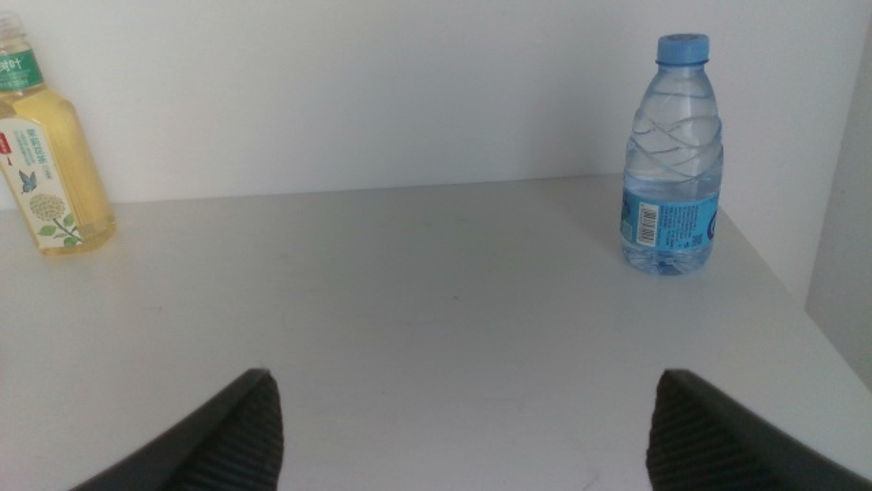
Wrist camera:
In a list sorted by decreasing x-coordinate, would an object exactly at the image centre come after or before the bottle near (673, 168)?
Answer:
After.
From the viewpoint of someone looking back toward the camera, is the colourful label near (668, 225) on their right or left?
Answer:
Left.
